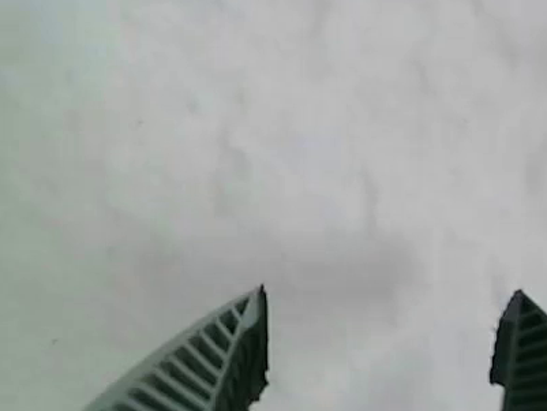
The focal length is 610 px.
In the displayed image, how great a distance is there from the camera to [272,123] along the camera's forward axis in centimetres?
15.6

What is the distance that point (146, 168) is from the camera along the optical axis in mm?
162

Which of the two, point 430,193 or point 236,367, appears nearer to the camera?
point 236,367

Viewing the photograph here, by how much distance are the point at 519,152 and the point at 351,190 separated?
41mm

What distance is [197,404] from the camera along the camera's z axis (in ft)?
0.300

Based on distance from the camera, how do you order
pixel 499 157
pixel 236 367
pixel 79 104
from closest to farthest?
pixel 236 367, pixel 499 157, pixel 79 104

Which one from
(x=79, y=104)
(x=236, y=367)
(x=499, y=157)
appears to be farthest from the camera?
(x=79, y=104)

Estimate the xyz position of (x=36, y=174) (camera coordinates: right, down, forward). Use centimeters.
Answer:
(-6.3, -0.8, 16.8)

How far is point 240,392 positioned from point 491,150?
84 mm

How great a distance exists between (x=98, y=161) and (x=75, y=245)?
0.075 ft

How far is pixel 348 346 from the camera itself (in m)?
0.151

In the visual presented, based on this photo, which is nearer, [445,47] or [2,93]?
[445,47]

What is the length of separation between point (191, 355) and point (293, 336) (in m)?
0.056

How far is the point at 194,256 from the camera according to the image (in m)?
0.159

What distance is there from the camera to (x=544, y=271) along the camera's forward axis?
5.58 inches

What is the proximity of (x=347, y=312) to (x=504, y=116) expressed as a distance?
60mm

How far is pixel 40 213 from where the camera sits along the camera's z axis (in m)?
0.168

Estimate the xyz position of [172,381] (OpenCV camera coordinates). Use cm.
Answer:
(-1.5, 2.7, 9.4)

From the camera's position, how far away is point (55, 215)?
6.58 inches

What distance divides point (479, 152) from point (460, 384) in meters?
0.055

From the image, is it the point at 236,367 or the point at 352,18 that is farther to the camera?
the point at 352,18

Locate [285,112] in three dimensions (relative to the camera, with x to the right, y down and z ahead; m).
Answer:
(0.003, -0.023, 0.155)

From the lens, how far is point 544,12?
0.143 m
